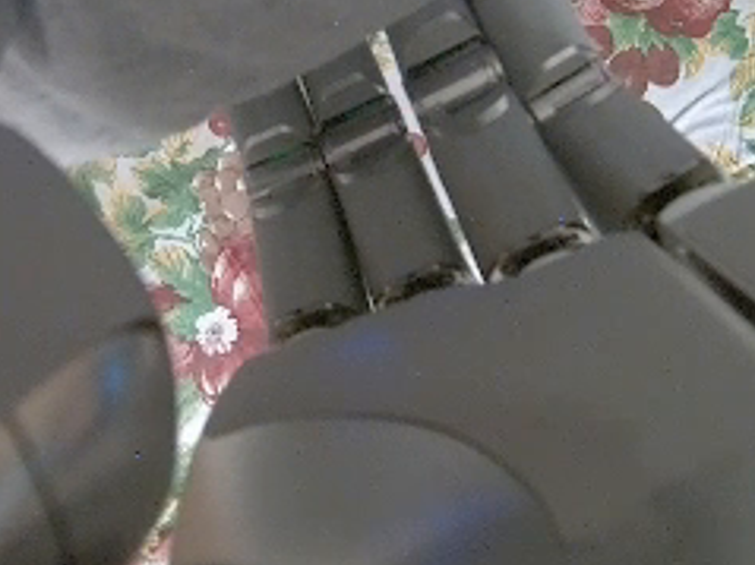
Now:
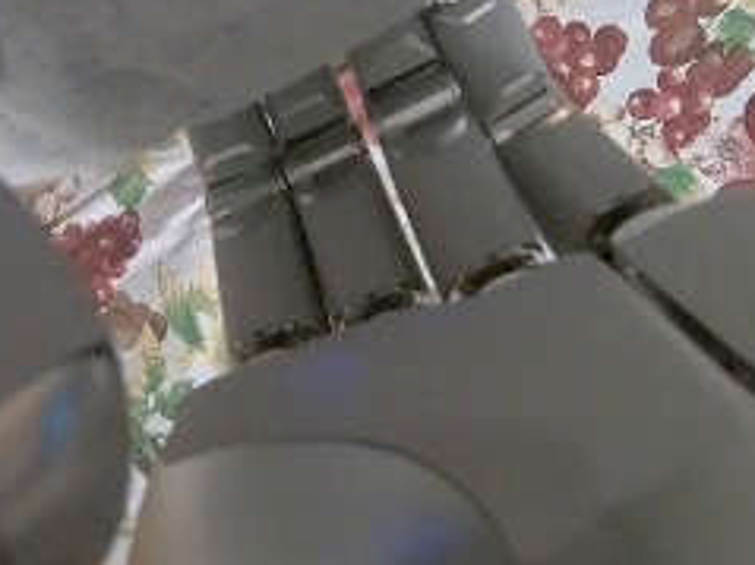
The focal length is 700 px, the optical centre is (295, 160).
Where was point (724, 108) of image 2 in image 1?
out of view
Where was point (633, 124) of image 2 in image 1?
out of view
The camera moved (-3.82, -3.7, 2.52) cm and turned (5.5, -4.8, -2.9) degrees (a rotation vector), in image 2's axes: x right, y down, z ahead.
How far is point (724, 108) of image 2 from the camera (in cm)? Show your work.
Match in image 1: out of view, so can't triangulate
Estimated depth ≈ 42.8 cm
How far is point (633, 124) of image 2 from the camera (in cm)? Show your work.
Match in image 1: out of view, so can't triangulate
Estimated depth ≈ 43.0 cm
